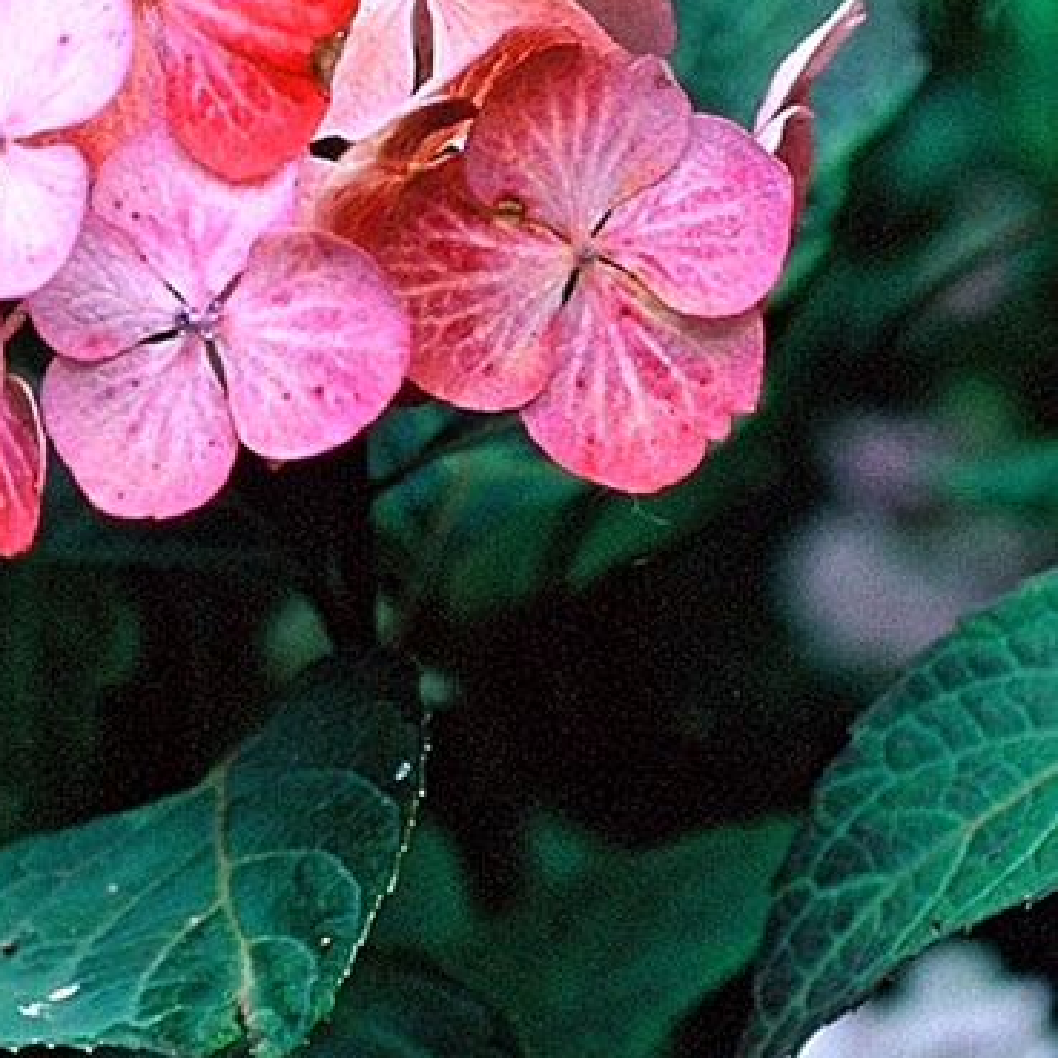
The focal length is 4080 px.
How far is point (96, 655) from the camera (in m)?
0.534
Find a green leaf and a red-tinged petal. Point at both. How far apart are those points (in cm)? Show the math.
Green leaf: pixel (202, 890), depth: about 42.4 cm
Red-tinged petal: pixel (471, 291), depth: about 40.3 cm
Offset across the image: about 6.9 cm
Depth offset = 42.4 - 40.3 = 2.1 cm
Distance = sqrt(offset across the image^2 + depth offset^2) = sqrt(6.9^2 + 2.1^2) = 7.2 cm
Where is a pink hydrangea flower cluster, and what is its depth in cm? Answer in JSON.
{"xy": [265, 75], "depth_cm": 39.7}
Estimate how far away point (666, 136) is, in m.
0.403
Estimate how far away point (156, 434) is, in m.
0.401
